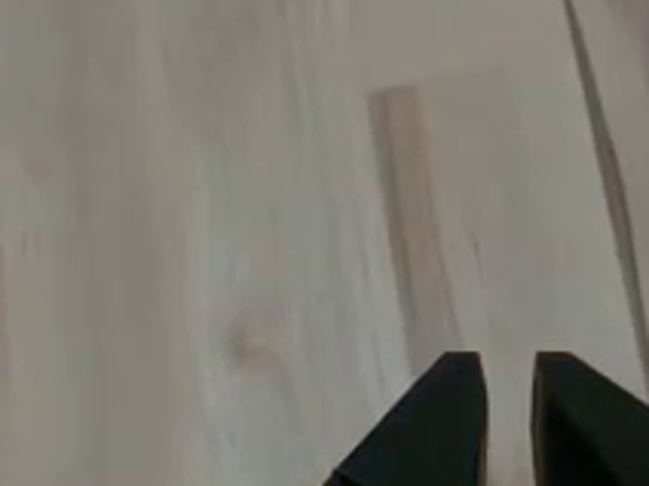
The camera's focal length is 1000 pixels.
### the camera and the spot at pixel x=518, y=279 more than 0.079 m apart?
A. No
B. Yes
B.

